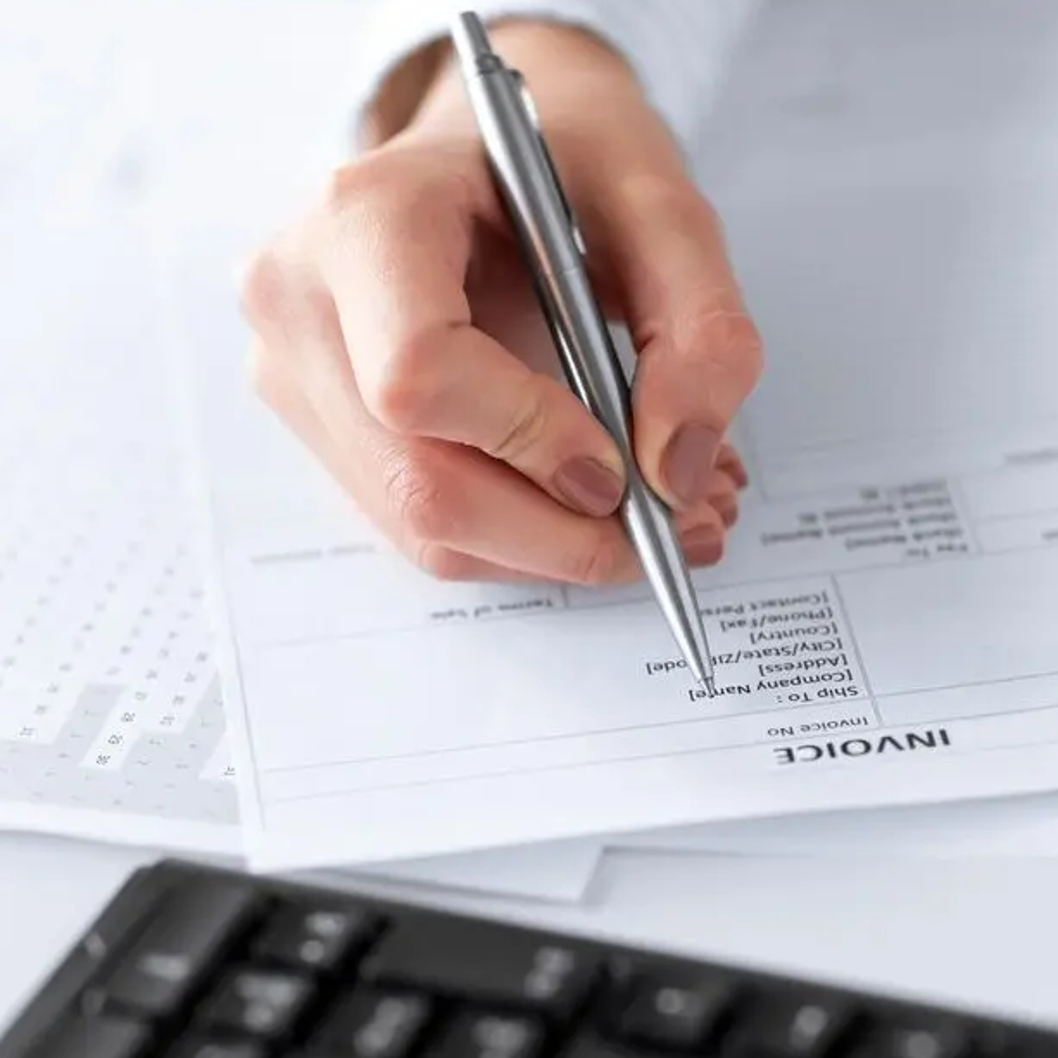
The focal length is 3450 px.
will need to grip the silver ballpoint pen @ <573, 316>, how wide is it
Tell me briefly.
0.3 inches or so.
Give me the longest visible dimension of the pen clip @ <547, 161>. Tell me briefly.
around 1.4 inches
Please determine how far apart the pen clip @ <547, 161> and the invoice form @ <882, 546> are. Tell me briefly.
approx 3.5 inches
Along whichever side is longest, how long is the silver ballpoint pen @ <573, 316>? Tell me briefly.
Approximately 4.9 inches.
